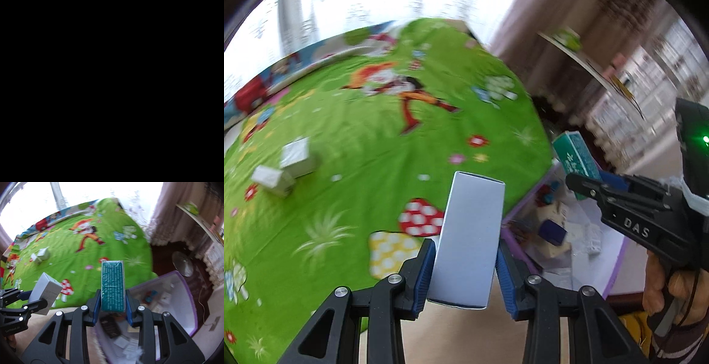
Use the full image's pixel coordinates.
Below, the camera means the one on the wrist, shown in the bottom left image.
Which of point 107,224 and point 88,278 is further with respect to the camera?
point 107,224

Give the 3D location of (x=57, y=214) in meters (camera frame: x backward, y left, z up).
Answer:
(-0.438, 0.416, 0.407)

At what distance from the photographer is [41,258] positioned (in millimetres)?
271

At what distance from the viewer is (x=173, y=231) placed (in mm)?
799

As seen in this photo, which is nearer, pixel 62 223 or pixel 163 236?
pixel 62 223

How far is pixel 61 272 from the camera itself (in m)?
0.255

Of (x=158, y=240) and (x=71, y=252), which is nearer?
(x=71, y=252)

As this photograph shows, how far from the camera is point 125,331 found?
233 millimetres

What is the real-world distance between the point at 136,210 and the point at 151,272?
0.760 meters

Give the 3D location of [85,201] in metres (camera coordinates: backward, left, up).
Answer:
(-0.475, 0.209, 0.512)

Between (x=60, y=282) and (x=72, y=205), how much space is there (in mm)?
594

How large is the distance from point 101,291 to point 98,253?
0.660ft

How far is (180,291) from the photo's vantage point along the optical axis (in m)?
0.240

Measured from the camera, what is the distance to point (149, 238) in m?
0.894

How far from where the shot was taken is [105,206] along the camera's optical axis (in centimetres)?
34.8

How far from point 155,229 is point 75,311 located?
95.4cm

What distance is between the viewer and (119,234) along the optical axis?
30.1cm

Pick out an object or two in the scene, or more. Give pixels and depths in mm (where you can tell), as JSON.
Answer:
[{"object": "purple-rimmed bin", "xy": [187, 288]}, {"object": "teal box", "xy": [112, 285], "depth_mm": 107}]
